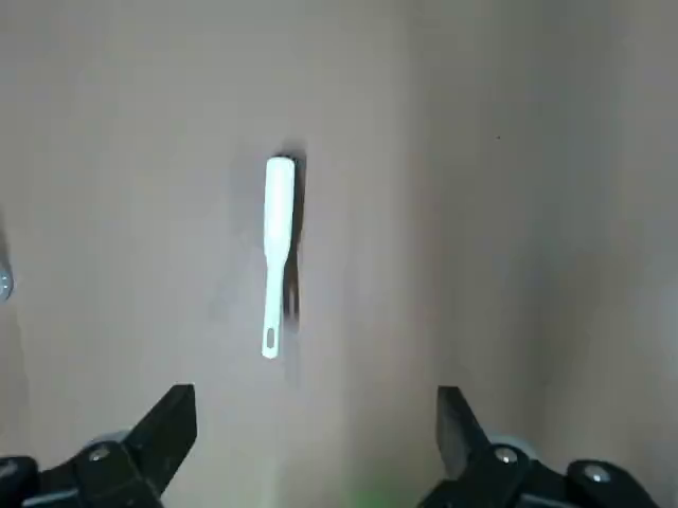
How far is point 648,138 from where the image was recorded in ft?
1.943

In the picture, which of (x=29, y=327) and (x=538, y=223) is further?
(x=29, y=327)

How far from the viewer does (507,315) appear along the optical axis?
0.638 m

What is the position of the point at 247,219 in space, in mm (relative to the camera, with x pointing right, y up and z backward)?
(-142, 61, -625)

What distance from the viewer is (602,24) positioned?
22.48 inches

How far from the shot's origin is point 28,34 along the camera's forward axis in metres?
0.588

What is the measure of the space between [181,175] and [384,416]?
49.6 cm

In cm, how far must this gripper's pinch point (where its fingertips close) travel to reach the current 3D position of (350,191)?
48.3

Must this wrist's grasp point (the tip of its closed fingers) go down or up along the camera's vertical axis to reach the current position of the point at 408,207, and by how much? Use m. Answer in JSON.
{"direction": "up", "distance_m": 0.128}

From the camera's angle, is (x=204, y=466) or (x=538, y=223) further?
(x=204, y=466)

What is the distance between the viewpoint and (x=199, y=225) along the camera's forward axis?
628 millimetres

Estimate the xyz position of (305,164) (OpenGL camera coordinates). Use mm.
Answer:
(-52, 141, -609)

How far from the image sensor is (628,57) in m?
0.577

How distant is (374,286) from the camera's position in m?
0.636

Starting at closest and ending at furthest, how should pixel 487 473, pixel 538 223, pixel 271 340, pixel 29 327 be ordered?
pixel 487 473 → pixel 271 340 → pixel 538 223 → pixel 29 327

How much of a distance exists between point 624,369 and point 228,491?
0.683 meters

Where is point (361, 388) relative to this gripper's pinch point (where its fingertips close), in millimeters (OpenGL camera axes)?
(42, -158, -508)

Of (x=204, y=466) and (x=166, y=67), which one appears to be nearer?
(x=166, y=67)

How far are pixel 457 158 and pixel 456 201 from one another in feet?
0.208

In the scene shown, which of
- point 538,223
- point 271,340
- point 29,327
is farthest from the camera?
point 29,327

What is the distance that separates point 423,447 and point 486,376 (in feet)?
0.521

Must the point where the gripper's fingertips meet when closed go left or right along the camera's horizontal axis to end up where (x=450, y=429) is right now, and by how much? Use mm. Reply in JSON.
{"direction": "right", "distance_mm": 40}

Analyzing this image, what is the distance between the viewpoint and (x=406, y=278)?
2.077 feet

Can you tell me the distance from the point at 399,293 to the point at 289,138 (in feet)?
0.942

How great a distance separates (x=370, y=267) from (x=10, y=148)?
0.572 m

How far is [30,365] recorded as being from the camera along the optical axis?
0.670m

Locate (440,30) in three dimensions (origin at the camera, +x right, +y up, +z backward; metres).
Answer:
(0.140, 0.325, -0.576)
